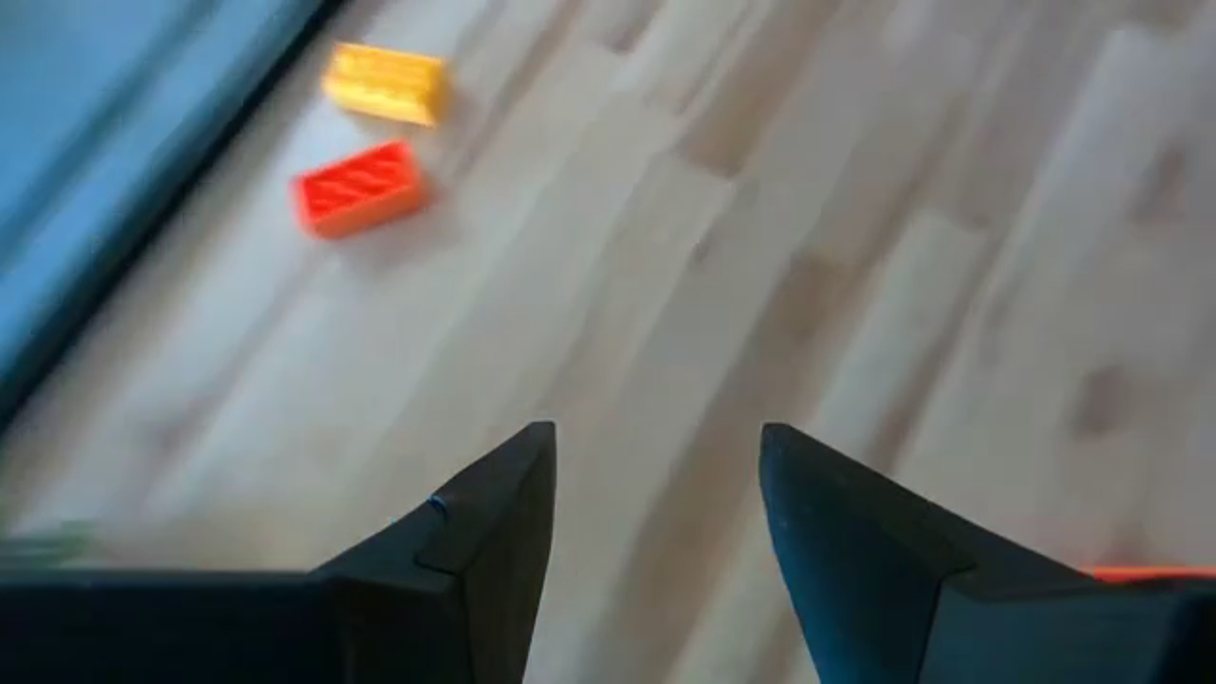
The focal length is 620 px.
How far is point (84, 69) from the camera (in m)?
0.40
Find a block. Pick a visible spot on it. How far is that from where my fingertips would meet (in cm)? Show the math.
Where the fingertips would meet: at (669, 455), depth ≈ 11.0 cm
Block: at (361, 190), depth ≈ 32.9 cm
Forward = object depth − fingertip depth = 32.9 − 11.0 = 21.9 cm
Right of the fingertips ≈ -14.4 cm
Down from the fingertips ≈ -10.3 cm
Total distance = √(forward² + right² + down²) = √(21.9² + (-14.4)² + (-10.3)²) = 28.2 cm
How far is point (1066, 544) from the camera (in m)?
0.26
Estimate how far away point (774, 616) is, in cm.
26.8
